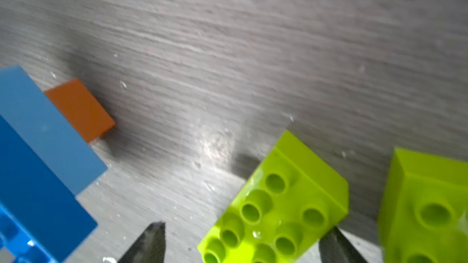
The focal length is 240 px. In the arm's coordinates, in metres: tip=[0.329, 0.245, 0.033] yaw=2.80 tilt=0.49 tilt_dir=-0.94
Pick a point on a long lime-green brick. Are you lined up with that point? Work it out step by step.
Long lime-green brick: at (275, 223)
Spot straight below the gripper: (265, 237)
Error right in the image: about 0.004 m
Error up in the image: about 0.007 m
Image right, in the arm's axes = (cos(yaw), sin(yaw)) = (cos(2.80), sin(2.80)) = (-0.942, 0.335)
Image up, in the arm's axes = (-sin(yaw), cos(yaw)) = (-0.335, -0.942)
Move = error right * image right + error up * image up = 0.004 * (-0.942, 0.335) + 0.007 * (-0.335, -0.942) = (-0.006, -0.005) m
Target = tip + move = (0.329, 0.245) + (-0.006, -0.005) = (0.323, 0.240) m
Length of the move = sqrt((-0.006)^2 + (-0.005)^2) = 0.008 m
Lined up (within 0.02 m)? 0.008 < 0.02, so yes
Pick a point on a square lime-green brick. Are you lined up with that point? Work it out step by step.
Square lime-green brick: at (458, 227)
Spot straight below the gripper: (265, 237)
Error right in the image: about 0.058 m
Error up in the image: about 0.022 m
Image right, in the arm's axes = (cos(yaw), sin(yaw)) = (cos(2.80), sin(2.80)) = (-0.942, 0.335)
Image up, in the arm's axes = (-sin(yaw), cos(yaw)) = (-0.335, -0.942)
Move = error right * image right + error up * image up = 0.058 * (-0.942, 0.335) + 0.022 * (-0.335, -0.942) = (-0.062, -0.001) m
Target = tip + move = (0.329, 0.245) + (-0.062, -0.001) = (0.267, 0.244) m
Length of the move = sqrt((-0.062)^2 + (-0.001)^2) = 0.062 m
Lined up (within 0.02 m)? 0.062 >= 0.02, so no
